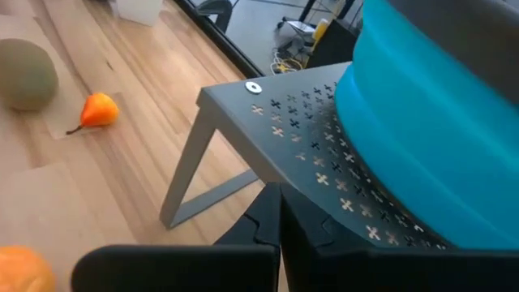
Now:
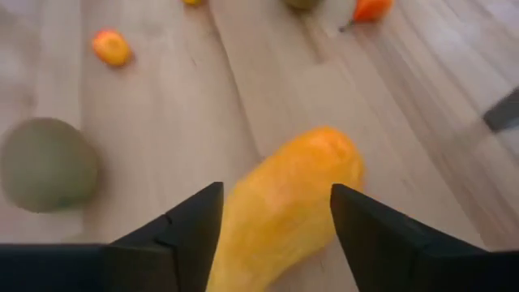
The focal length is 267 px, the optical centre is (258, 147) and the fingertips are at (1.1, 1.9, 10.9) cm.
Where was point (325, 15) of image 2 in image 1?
[54, 116]
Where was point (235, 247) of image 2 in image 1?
out of view
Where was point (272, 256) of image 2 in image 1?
out of view
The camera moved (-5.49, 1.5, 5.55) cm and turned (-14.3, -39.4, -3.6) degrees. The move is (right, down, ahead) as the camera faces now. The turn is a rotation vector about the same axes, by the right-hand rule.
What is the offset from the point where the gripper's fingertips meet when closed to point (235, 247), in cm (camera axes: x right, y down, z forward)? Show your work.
Match in image 1: out of view, so can't triangulate
Depth by eye ≈ 13.1 cm
Right of the camera = (x − centre x) × depth ÷ focal length = (235 − 258) × 13.1 ÷ 267 = -1.1 cm
Down from the camera = (y − centre y) × depth ÷ focal length = (247 − 147) × 13.1 ÷ 267 = 4.9 cm
Offset = (right, down, depth) − fingertips = (-1.1, 4.9, 13.1) − (1.1, 1.9, 10.9) = (-2.2, 3.0, 2.2) cm
Between the fingers? no
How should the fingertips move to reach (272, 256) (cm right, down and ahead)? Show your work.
Match in image 1: out of view, so can't triangulate
Depth by eye ≈ 12.9 cm
Right of the camera = (x − centre x) × depth ÷ focal length = (272 − 258) × 12.9 ÷ 267 = 0.7 cm
Down from the camera = (y − centre y) × depth ÷ focal length = (256 − 147) × 12.9 ÷ 267 = 5.3 cm
Offset = (right, down, depth) − fingertips = (0.7, 5.3, 12.9) − (1.1, 1.9, 10.9) = (-0.4, 3.4, 2.0) cm
Between the fingers? no
